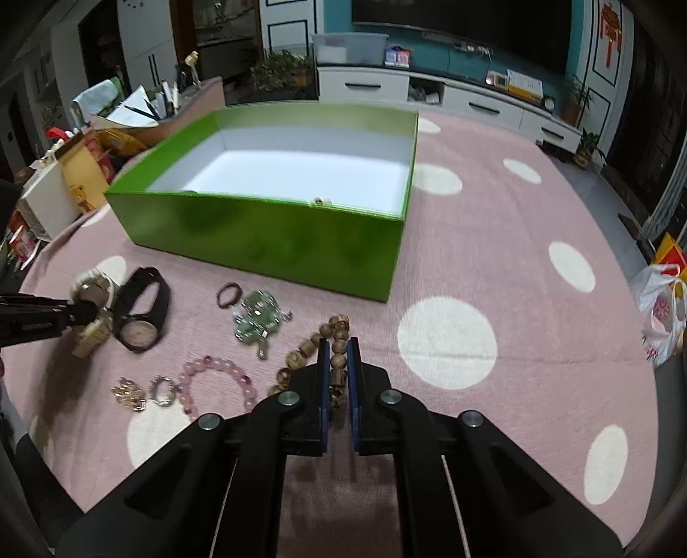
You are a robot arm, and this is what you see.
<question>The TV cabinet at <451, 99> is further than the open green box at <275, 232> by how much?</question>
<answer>46.2 inches</answer>
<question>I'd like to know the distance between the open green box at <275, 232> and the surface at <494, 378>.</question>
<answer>6.5 inches</answer>
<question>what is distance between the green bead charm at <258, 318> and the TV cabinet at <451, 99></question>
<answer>72.6 inches</answer>
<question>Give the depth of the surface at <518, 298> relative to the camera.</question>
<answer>7.0 inches</answer>
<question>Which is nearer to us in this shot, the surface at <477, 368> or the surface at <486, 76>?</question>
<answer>the surface at <477, 368></answer>
